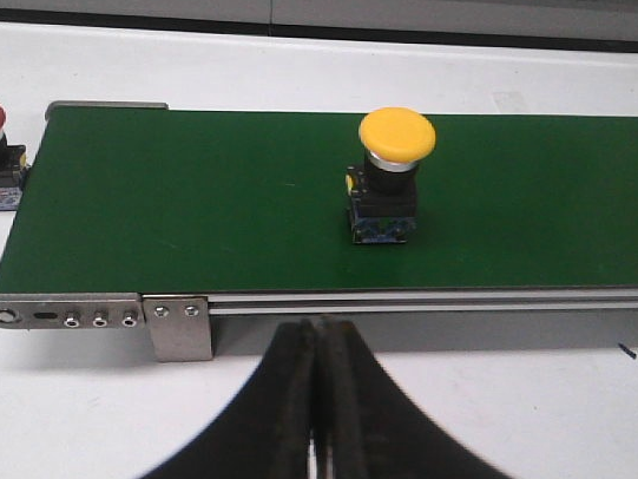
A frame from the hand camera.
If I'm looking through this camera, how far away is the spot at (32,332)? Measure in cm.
Approx. 36.0 cm

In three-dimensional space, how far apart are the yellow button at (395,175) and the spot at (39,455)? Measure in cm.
Approx. 24.2 cm

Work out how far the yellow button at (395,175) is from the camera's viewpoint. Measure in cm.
Approx. 29.6 cm

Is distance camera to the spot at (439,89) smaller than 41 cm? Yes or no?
No

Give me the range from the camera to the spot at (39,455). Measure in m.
Approx. 0.315 m

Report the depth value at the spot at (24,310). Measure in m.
Approx. 0.297 m

